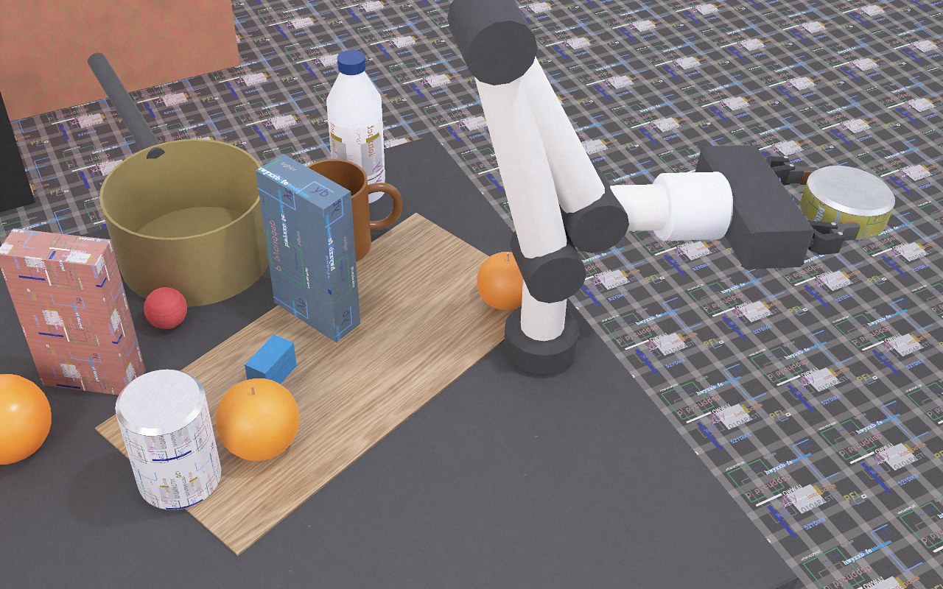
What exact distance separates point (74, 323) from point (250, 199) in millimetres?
293

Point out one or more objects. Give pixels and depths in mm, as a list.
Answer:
- pot (181, 207): 1317 mm
- block (272, 360): 1106 mm

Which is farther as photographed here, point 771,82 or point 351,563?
point 771,82

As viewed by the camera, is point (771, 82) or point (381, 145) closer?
point (381, 145)

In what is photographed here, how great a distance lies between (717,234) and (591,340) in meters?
0.177

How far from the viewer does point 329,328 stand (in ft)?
3.814

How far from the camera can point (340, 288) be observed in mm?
1131

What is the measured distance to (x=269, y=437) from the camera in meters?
1.018

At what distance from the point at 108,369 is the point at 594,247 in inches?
18.62

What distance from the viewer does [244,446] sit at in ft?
3.342

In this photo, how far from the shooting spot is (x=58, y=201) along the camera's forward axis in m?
2.743

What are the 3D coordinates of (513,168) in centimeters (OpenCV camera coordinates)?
(3.5, -10.6, 97.5)

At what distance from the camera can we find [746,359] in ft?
7.864

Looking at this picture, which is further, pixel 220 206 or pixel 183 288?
pixel 220 206

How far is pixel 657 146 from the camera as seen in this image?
2.940 m

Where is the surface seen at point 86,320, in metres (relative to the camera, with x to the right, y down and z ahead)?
(-0.351, 0.024, 1.049)

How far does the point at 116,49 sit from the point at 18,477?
2157 millimetres

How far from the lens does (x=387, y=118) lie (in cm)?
301.0
